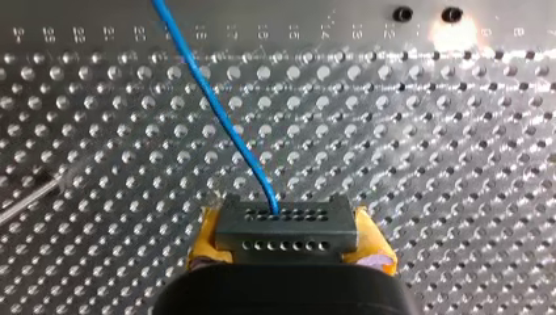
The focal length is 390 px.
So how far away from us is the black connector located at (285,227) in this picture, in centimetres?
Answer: 11.5 centimetres
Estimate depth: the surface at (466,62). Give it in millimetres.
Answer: 255 millimetres
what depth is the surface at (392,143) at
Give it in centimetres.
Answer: 27.7 centimetres
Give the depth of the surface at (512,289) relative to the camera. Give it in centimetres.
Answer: 31.8 centimetres
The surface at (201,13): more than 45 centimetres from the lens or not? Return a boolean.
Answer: false
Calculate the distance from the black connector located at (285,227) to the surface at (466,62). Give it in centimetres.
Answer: 20.2 centimetres
